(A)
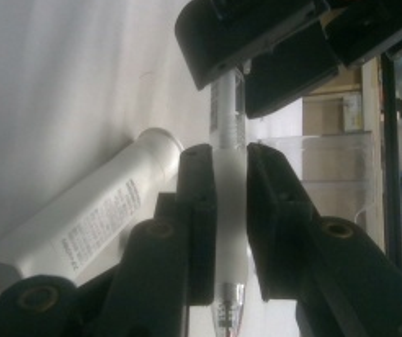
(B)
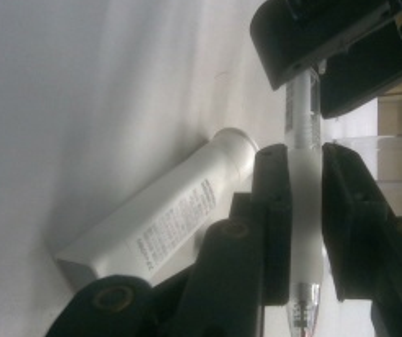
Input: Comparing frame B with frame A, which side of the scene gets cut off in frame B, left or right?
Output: right
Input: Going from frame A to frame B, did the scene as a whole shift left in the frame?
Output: no
